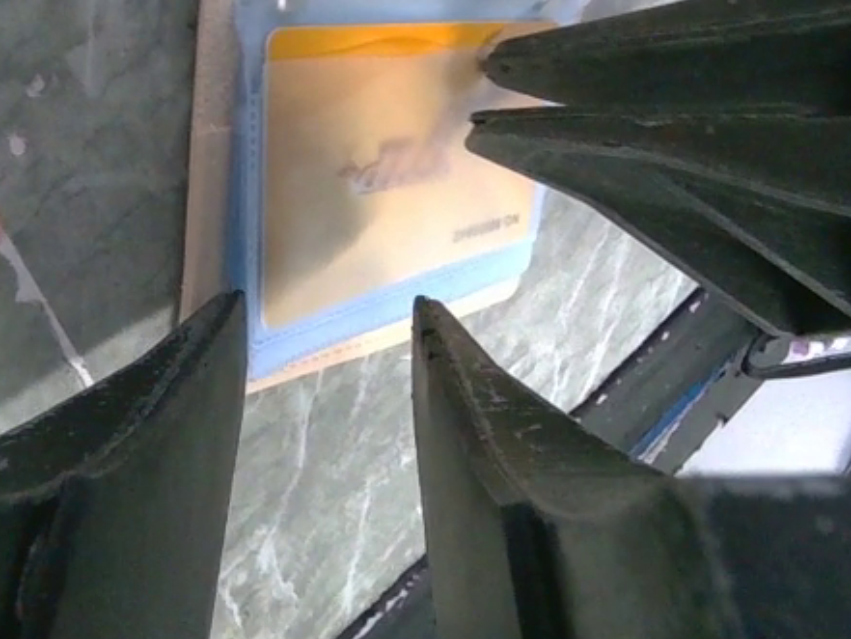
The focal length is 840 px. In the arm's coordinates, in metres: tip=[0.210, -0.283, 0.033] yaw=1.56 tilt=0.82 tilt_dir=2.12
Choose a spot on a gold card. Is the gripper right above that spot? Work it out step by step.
Gold card: at (390, 207)
Going straight down, the gripper lands at: (280, 279)
Gap right in the image ≈ 0.028 m
Gap up in the image ≈ 0.006 m
Image right, in the arm's axes = (cos(yaw), sin(yaw)) = (cos(1.56), sin(1.56)) = (0.011, 1.000)
Image up, in the arm's axes = (-sin(yaw), cos(yaw)) = (-1.000, 0.011)
Move = gap right × image right + gap up × image up = 0.028 × (0.011, 1.000) + 0.006 × (-1.000, 0.011) = (-0.006, 0.028) m
New position = tip + move = (0.210, -0.283) + (-0.006, 0.028) = (0.204, -0.255) m
Distance to move = √((-0.006)² + 0.028²) = 0.029 m
Lined up (within 0.02 m)? 0.029 ≥ 0.02, so no
